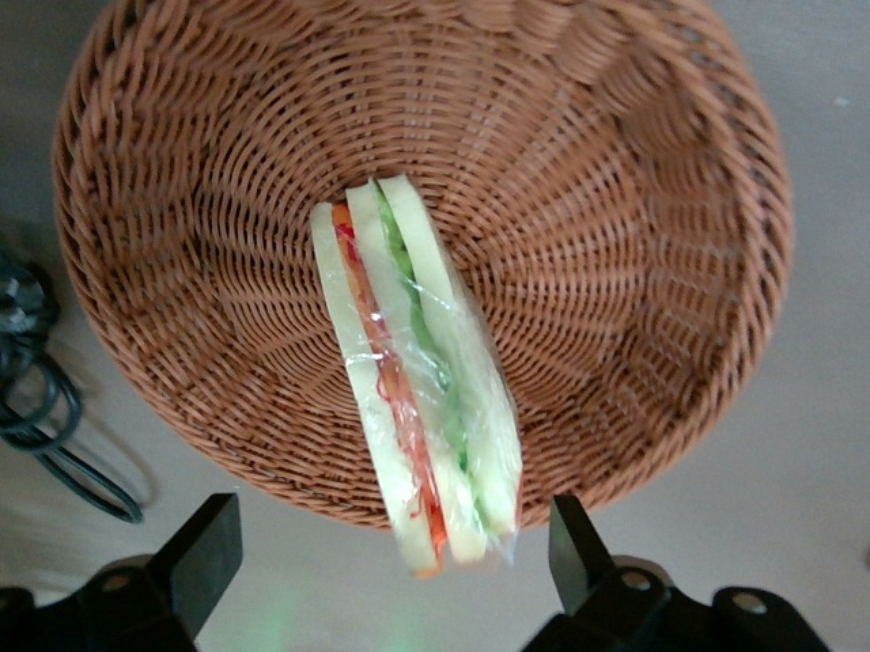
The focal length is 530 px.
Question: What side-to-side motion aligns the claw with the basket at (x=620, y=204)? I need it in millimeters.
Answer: Right by 90 millimeters.

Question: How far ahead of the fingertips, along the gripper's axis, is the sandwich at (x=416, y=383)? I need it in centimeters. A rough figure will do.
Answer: Around 4 centimeters.

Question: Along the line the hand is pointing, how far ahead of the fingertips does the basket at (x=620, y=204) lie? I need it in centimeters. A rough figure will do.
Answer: Around 8 centimeters.

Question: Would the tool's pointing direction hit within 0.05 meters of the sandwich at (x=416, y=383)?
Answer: Yes.

